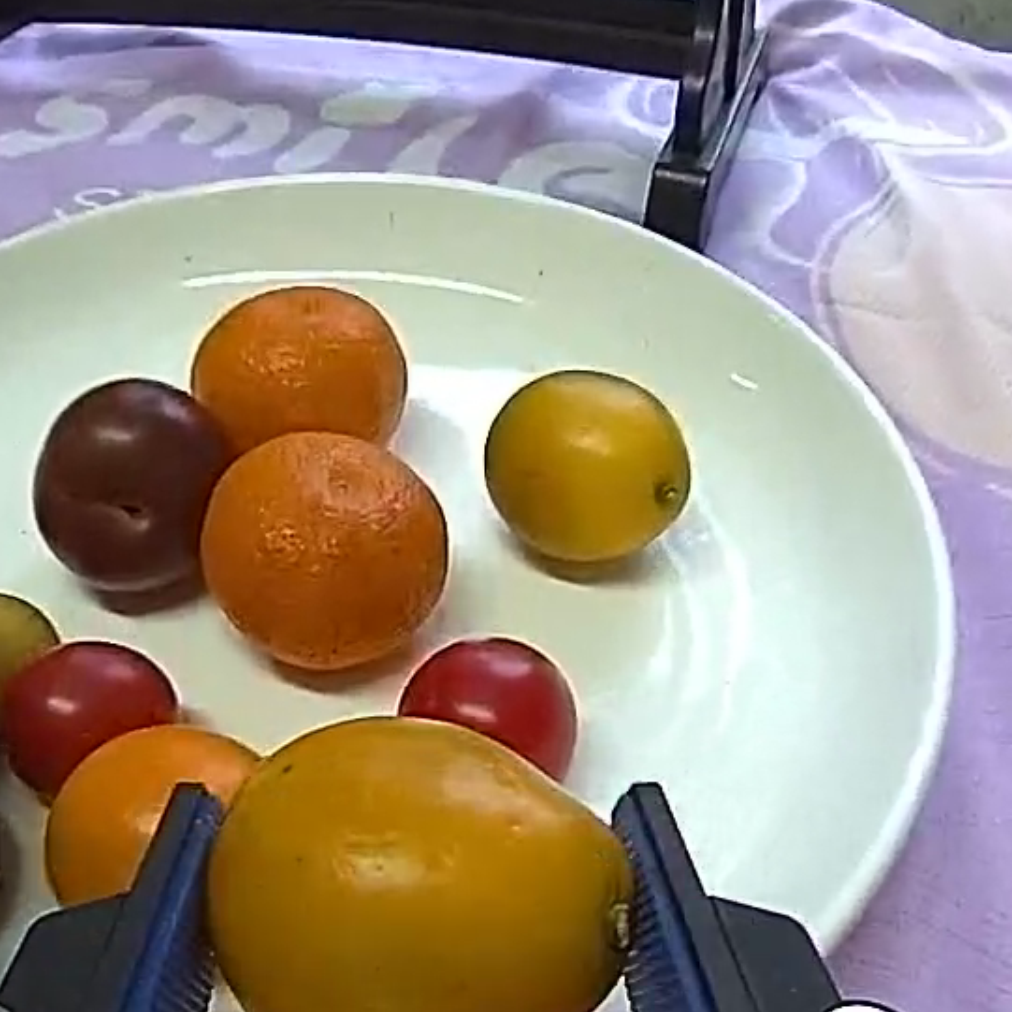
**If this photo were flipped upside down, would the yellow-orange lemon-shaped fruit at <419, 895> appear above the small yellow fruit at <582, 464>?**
yes

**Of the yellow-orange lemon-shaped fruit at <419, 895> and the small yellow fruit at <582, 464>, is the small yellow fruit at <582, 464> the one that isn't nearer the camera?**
yes

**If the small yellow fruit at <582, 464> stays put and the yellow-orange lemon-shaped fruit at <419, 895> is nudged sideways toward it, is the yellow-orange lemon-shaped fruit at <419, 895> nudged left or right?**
right

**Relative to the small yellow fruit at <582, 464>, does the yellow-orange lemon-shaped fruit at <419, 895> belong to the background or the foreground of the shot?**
the foreground

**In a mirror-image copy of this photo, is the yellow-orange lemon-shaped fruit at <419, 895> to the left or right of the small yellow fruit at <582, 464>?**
right

